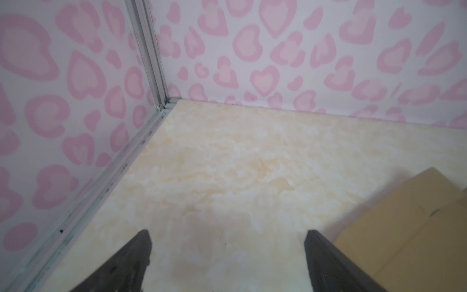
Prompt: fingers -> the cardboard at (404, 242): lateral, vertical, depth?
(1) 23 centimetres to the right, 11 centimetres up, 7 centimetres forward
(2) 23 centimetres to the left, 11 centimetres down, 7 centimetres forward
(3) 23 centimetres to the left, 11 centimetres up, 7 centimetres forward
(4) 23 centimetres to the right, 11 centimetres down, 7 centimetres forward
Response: 4

